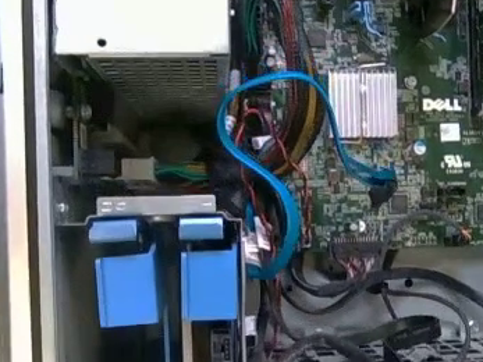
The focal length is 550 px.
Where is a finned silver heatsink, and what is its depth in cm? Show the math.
Position in the image: (361, 93)
Edge pixels: (362, 68), (364, 136)
Size in the image = √((364 − 362)² + (136 − 68)²) = 68 px
Real size ≈ 4.3 cm
Depth = focal length × real size / size in the image = 550 × 4.3 / 68 = 34.8 cm
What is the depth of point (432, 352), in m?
0.327
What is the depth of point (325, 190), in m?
0.353
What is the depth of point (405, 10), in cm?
35.6
